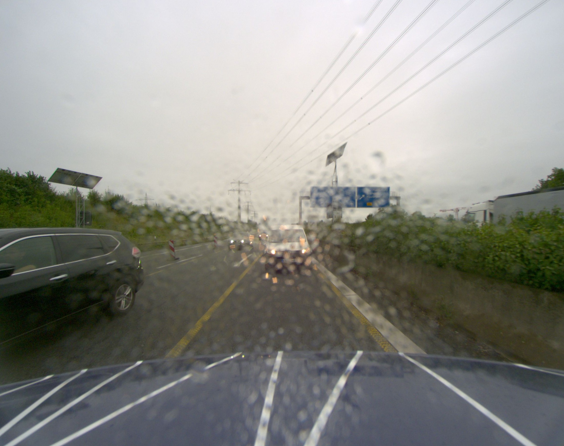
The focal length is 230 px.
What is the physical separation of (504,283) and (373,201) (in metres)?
47.8

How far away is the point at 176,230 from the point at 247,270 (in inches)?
1453

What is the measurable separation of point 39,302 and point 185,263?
33.2ft

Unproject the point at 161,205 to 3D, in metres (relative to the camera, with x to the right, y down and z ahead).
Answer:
(-25.48, -3.76, 49.87)

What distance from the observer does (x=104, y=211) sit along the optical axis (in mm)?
30642

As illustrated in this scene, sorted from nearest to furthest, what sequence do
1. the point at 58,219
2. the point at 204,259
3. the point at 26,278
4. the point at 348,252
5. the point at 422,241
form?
the point at 26,278 → the point at 422,241 → the point at 348,252 → the point at 204,259 → the point at 58,219

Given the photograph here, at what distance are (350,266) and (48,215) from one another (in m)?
22.4

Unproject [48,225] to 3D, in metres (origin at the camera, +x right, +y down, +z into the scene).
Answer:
(-17.14, 0.22, 17.21)

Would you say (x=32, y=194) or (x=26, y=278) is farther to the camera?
(x=32, y=194)

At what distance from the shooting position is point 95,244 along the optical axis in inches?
163

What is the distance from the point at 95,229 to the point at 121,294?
23936 mm

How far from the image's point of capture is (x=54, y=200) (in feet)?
77.8

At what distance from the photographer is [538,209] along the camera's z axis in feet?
44.8

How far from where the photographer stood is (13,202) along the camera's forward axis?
62.7ft

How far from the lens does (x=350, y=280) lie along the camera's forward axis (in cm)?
745

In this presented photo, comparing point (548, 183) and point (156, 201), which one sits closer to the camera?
point (548, 183)

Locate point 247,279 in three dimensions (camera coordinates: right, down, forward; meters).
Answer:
(-1.22, 1.98, 8.18)

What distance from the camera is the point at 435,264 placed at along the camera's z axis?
13.5 feet

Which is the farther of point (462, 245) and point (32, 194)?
point (32, 194)

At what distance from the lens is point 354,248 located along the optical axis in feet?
28.1

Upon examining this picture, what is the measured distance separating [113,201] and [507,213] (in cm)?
4189

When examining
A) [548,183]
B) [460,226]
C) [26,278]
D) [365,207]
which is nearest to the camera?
[26,278]

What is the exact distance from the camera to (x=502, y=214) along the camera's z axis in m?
16.0
